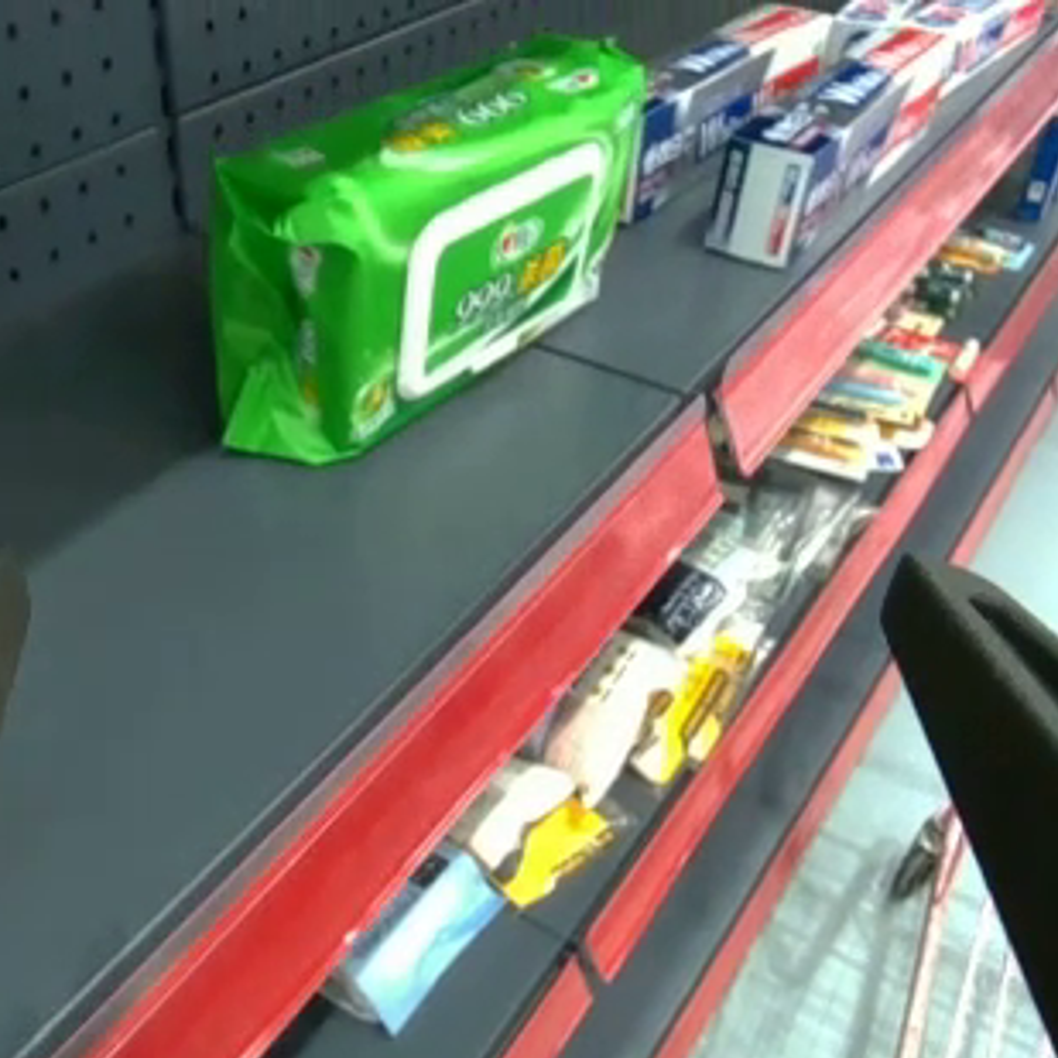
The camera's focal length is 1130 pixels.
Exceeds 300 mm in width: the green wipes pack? nope
